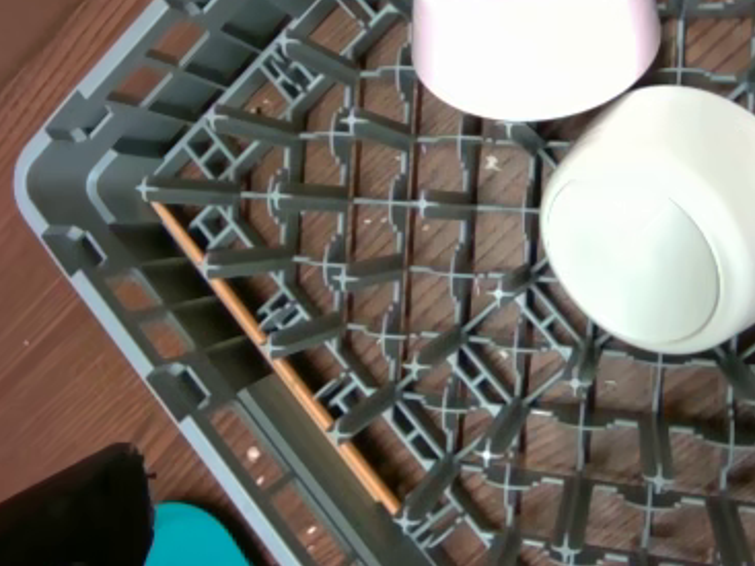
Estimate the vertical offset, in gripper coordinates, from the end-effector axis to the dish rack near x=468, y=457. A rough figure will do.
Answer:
down 8 in
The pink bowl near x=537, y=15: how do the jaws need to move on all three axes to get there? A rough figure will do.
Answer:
right 1 in, up 2 in and forward 8 in
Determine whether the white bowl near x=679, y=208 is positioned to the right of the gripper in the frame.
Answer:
yes
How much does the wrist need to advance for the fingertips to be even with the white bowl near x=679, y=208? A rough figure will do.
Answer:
6 in
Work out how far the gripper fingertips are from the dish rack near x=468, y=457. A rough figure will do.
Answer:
12 in
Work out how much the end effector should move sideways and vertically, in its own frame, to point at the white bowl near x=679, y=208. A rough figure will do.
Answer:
right 3 in and down 1 in
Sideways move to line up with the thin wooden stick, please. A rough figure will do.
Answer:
left 6 in
